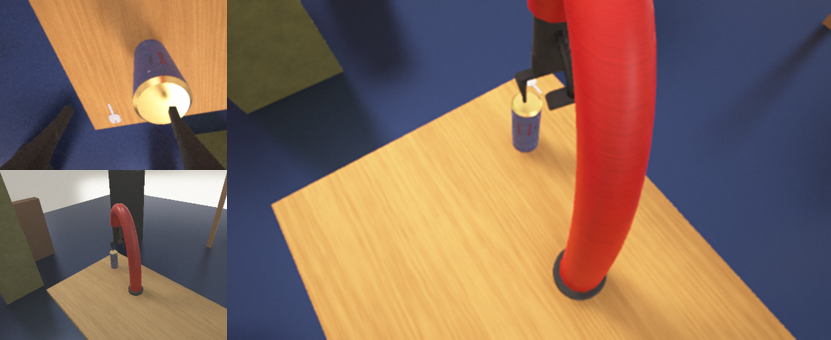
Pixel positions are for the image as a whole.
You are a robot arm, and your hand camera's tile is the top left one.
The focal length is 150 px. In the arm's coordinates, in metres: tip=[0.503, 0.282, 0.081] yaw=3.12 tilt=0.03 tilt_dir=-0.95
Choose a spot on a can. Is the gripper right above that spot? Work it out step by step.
Can: pixel (157, 84)
Going straight down, the gripper lands at: (128, 52)
Gap right in the picture: about 0.030 m
Gap up in the picture: about 0.019 m (measured in the arm's xy plane; from this camera angle, the point appears below the landing spot)
Picture right, in the arm's axes = (cos(yaw), sin(yaw)) = (cos(3.12), sin(3.12)) = (-1.000, 0.022)
Picture up, in the arm's axes = (-sin(yaw), cos(yaw)) = (-0.022, -1.000)
Move = gap right * picture right + gap up * picture up = 0.030 * (-1.000, 0.022) + 0.019 * (-0.022, -1.000) = (-0.030, -0.018) m
New position = tip + move = (0.503, 0.282) + (-0.030, -0.018) = (0.473, 0.264) m
Length of the move = sqrt((-0.030)^2 + (-0.018)^2) = 0.035 m
Lined up (within 0.02 m)? 0.035 >= 0.02, so no
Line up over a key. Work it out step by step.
Key: pixel (114, 116)
Going straight down, the gripper lands at: (128, 52)
Gap right in the picture: about -0.032 m
Gap up in the picture: about -0.139 m
Picture right, in the arm's axes = (cos(yaw), sin(yaw)) = (cos(3.12), sin(3.12)) = (-1.000, 0.022)
Picture up, in the arm's axes = (-sin(yaw), cos(yaw)) = (-0.022, -1.000)
Move = gap right * picture right + gap up * picture up = -0.032 * (-1.000, 0.022) + (-0.139) * (-0.022, -1.000) = (0.035, 0.138) m
New position = tip + move = (0.503, 0.282) + (0.035, 0.138) = (0.538, 0.420) m
Length of the move = sqrt(0.035^2 + 0.138^2) = 0.142 m
Already lined up (within 0.02 m)? 0.142 >= 0.02, so no
